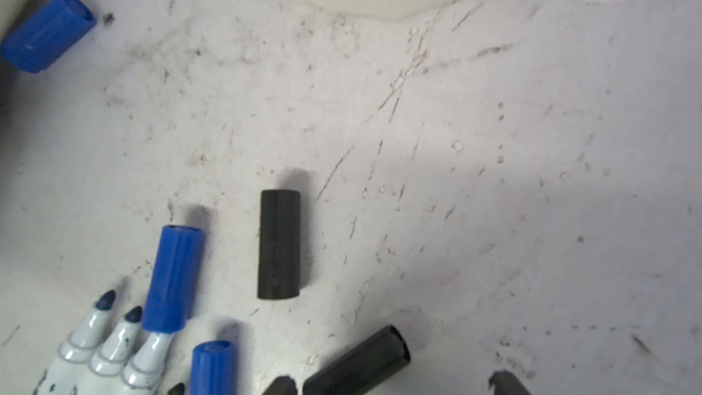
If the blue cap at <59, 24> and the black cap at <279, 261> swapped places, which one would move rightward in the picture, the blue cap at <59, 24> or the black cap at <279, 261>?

The blue cap.

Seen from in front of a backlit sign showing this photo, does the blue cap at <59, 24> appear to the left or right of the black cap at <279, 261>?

Left.

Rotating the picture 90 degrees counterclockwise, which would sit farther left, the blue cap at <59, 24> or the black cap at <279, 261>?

The blue cap.

